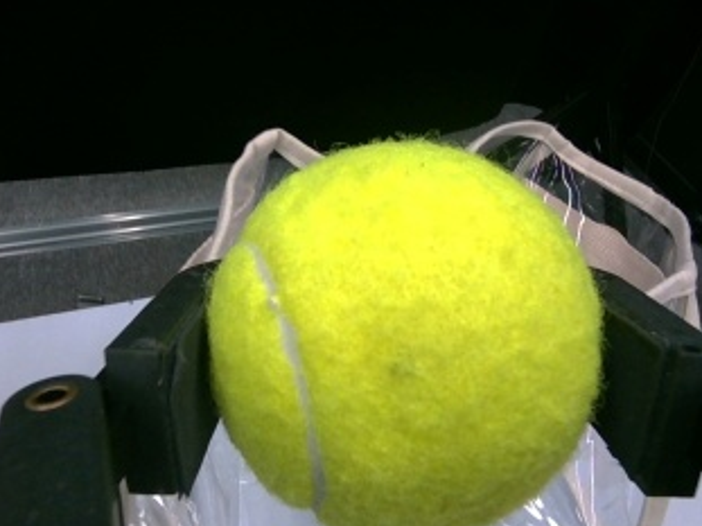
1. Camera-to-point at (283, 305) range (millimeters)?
65 mm
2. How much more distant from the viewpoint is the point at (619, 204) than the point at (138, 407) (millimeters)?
1284 mm
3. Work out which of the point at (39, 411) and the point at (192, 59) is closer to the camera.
the point at (39, 411)
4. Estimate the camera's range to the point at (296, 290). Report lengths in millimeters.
64 mm
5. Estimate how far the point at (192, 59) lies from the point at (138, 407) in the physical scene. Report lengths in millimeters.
1242 mm
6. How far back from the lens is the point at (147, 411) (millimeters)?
67 mm
